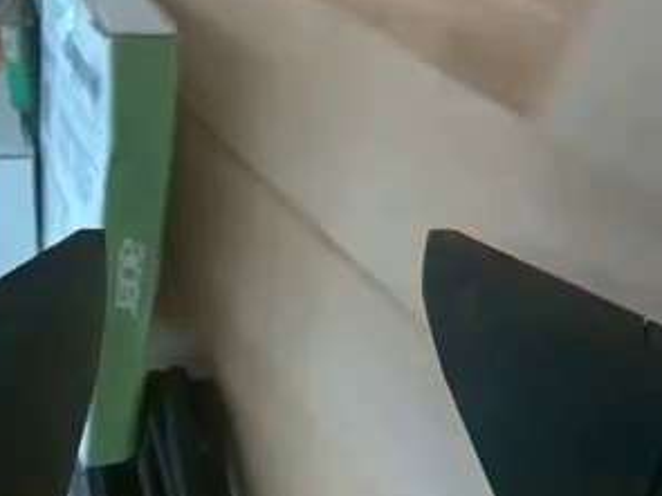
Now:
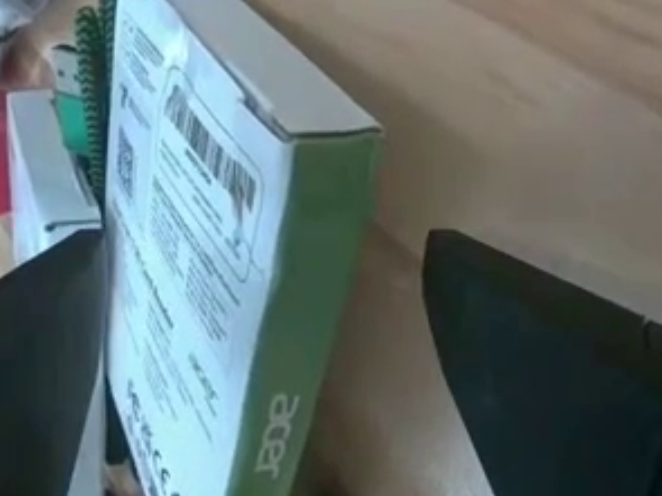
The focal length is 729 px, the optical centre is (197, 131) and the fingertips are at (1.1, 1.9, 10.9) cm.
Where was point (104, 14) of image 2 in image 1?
out of view
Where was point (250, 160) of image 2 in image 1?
[97, 62]
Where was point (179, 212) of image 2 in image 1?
[70, 124]
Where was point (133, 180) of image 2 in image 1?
[50, 115]
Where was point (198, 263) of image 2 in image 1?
[79, 157]
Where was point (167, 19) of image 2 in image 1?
out of view
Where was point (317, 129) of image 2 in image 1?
[132, 32]
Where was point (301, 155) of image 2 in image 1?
[119, 48]
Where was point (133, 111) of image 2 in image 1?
[50, 60]
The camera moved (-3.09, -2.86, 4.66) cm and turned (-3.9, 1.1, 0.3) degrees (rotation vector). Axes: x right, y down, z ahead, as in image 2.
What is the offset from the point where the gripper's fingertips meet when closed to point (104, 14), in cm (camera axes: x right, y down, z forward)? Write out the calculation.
Match in image 1: out of view, so can't triangulate
Depth ≈ 18.0 cm
Right of the camera = (x - centre x) · depth / focal length = (104 - 197) · 18.0 / 729 = -2.3 cm
Down from the camera = (y - centre y) · depth / focal length = (14 - 131) · 18.0 / 729 = -2.9 cm
Offset = (right, down, depth) - fingertips = (-2.3, -2.9, 18.0) - (1.1, 1.9, 10.9) = (-3.4, -4.8, 7.1) cm
Is that point where the fingertips would close? no
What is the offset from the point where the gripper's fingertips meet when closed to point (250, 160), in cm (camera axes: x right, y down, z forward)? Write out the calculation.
Match in image 1: (97, 62)
Lens distortion: small
With the camera's turn undone = (97, 62) rotated by (3.9, -1.1, -0.3) degrees = (81, 12)
Disparity in x = 81 - 250 = -169 px
Pixels from centre = 81 - 197 = -116 px
Depth = (focal length · move right - pixels from centre · move ahead) / disparity = (729 · (-3.09) - (-116) · 4.66) / (-169) = (-2252.61 - (-540.56)) / (-169) = -1712.05 / (-169) = 10.1 cm
Right of the camera = (x - centre x) · depth / focal length = (250 - 197) · 10.1 / 729 = 0.7 cm
Down from the camera = (y - centre y) · depth / focal length = (160 - 131) · 10.1 / 729 = 0.4 cm
Offset = (right, down, depth) - fingertips = (0.7, 0.4, 10.1) - (1.1, 1.9, 10.9) = (-0.4, -1.5, -0.8) cm
Is that point where the fingertips would close? maybe
